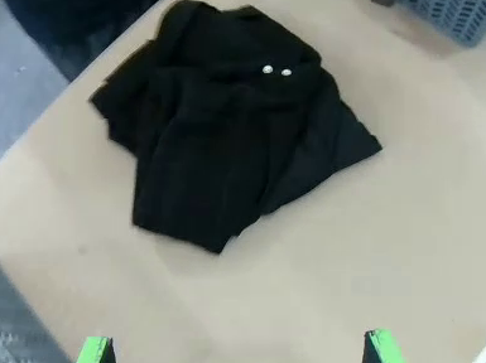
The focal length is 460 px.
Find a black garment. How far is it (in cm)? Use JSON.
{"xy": [234, 120], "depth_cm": 43.9}
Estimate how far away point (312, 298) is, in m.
0.465
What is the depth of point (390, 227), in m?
0.470
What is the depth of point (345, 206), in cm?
48.4
